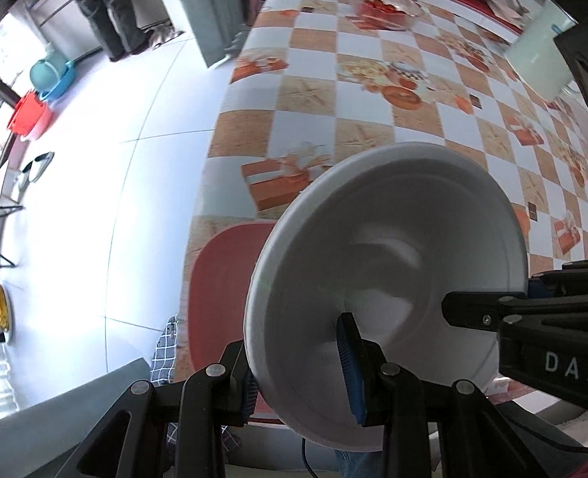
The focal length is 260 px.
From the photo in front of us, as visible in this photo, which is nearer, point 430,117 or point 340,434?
point 340,434

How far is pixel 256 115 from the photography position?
0.269 m

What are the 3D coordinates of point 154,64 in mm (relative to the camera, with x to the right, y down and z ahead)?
(-850, -1066, 1117)

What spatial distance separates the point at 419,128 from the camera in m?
0.266

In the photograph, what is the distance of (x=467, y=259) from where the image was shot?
0.113m

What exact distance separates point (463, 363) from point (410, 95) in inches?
12.49

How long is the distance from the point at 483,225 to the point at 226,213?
213 mm

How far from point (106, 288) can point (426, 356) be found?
3.856 feet

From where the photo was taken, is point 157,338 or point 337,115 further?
point 157,338

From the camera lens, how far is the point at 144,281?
2.898ft

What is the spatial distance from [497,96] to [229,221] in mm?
465

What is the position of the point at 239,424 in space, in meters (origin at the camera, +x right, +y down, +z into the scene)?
(-0.017, 0.055, 0.062)

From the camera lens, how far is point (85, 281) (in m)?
0.885

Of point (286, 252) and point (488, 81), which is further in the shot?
point (488, 81)

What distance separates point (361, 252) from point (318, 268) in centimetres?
2.4

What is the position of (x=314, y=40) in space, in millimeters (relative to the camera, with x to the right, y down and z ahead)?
(26, -297, 300)

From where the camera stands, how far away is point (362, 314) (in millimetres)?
127

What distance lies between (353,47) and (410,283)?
35.4cm

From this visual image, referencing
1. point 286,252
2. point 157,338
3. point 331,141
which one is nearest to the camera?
point 286,252

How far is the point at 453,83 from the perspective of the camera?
28.5 centimetres

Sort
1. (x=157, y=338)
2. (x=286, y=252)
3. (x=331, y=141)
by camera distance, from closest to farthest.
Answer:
(x=286, y=252)
(x=331, y=141)
(x=157, y=338)

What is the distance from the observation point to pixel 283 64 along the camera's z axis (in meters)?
0.289

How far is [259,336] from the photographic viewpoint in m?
0.082
